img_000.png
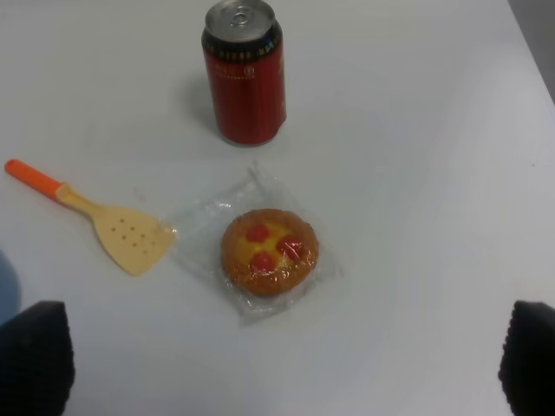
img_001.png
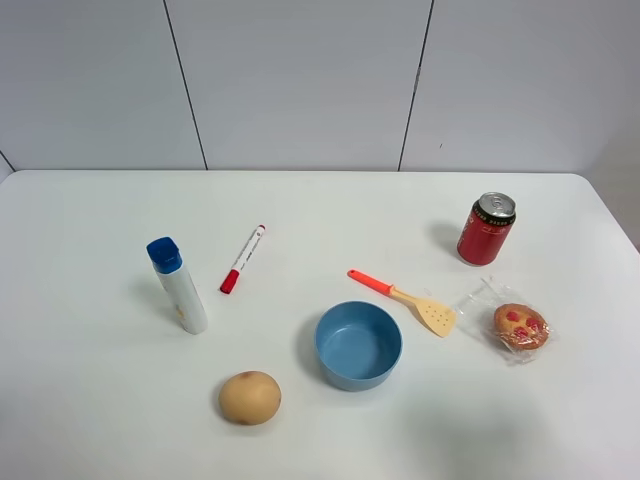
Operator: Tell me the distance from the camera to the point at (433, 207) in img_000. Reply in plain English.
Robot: The z-distance from the camera to the point at (433, 207) in img_000 is 0.445 meters.
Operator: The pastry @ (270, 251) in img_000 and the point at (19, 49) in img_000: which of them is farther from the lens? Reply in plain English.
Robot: From the camera's viewpoint, the farther of the pastry @ (270, 251) in img_000 and the point at (19, 49) in img_000 is the point at (19, 49) in img_000.
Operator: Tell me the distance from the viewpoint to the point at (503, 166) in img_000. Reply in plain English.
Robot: The point at (503, 166) in img_000 appears at a camera distance of 0.470 meters.
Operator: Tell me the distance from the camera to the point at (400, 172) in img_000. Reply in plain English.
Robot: Measured from the camera, the point at (400, 172) in img_000 is 0.468 meters away.
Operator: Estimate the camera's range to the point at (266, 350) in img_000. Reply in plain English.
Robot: From where the picture was taken, the point at (266, 350) in img_000 is about 0.375 meters away.
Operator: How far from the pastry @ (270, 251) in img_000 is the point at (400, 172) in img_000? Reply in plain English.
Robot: The actual distance between the point at (400, 172) in img_000 and the pastry @ (270, 251) in img_000 is close to 0.154 meters.
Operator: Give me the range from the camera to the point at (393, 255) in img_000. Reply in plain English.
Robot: The distance between the lens and the point at (393, 255) in img_000 is 0.419 meters.
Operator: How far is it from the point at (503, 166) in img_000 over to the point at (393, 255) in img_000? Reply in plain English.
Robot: The estimated distance from the point at (393, 255) in img_000 to the point at (503, 166) in img_000 is 0.140 meters.
